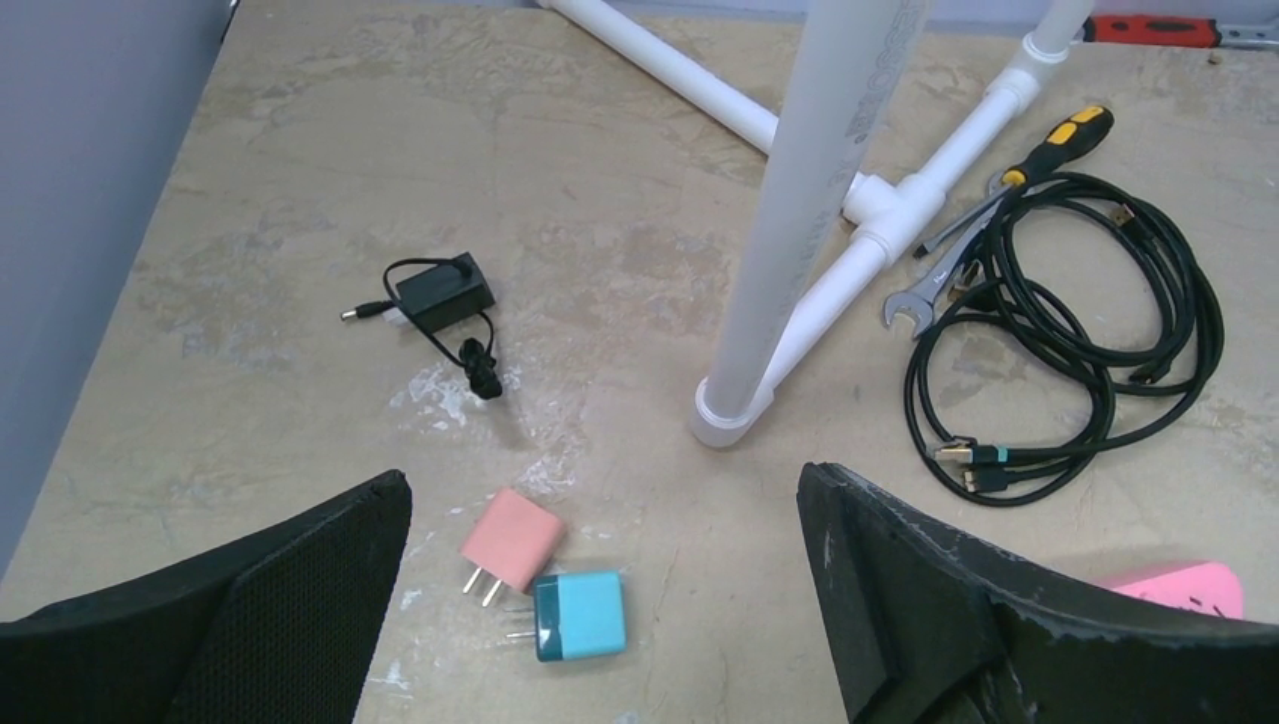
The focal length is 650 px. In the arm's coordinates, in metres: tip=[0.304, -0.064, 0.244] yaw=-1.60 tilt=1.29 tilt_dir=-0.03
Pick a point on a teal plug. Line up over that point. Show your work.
Teal plug: pixel (579, 617)
Where the gripper would land: (620, 588)
Offset right in the image ≈ -0.021 m
Offset up in the image ≈ -0.015 m
Image right, in the arm's axes = (cos(yaw), sin(yaw)) = (cos(-1.60), sin(-1.60)) = (-0.029, -1.000)
Image up, in the arm's axes = (-sin(yaw), cos(yaw)) = (1.000, -0.029)
Move = offset right × image right + offset up × image up = -0.021 × (-0.029, -1.000) + (-0.015) × (1.000, -0.029) = (-0.014, 0.021) m
Target = tip + move = (0.304, -0.064) + (-0.014, 0.021) = (0.290, -0.043) m
Distance to move = √((-0.014)² + 0.021²) = 0.025 m
Lined up before moving (within 0.02 m)? 0.025 ≥ 0.02, so no
